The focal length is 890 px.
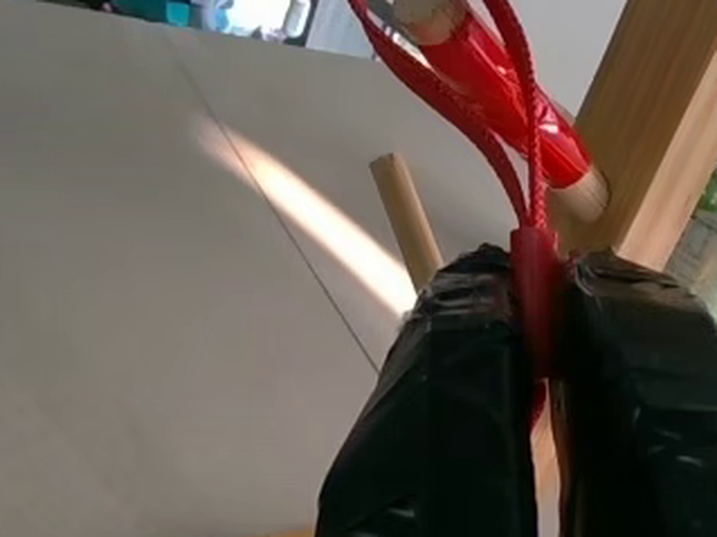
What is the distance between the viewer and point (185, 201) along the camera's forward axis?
0.450 m

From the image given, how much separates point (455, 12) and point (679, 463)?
0.171 ft

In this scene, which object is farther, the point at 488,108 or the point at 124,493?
the point at 124,493

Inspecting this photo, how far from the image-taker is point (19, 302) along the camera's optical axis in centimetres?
34.4

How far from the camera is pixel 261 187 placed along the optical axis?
1.607 ft

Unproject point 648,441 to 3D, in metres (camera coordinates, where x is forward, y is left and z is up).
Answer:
(0.063, -0.021, -0.012)

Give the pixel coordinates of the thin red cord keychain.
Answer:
[473, 64]

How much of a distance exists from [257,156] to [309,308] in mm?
148

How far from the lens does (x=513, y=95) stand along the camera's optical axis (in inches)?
3.76

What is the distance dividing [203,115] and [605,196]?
0.432 m

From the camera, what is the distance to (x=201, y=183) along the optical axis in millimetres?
472

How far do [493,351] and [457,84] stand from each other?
1.37 inches

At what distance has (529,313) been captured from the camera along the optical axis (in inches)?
3.35

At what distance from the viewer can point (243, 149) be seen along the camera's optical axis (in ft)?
1.712

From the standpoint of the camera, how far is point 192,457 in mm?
302

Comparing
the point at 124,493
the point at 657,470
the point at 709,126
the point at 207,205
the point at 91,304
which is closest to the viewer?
the point at 657,470

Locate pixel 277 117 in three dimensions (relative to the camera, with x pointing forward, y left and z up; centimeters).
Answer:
(57.5, 5.1, 9.8)

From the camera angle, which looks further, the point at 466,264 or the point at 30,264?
the point at 30,264
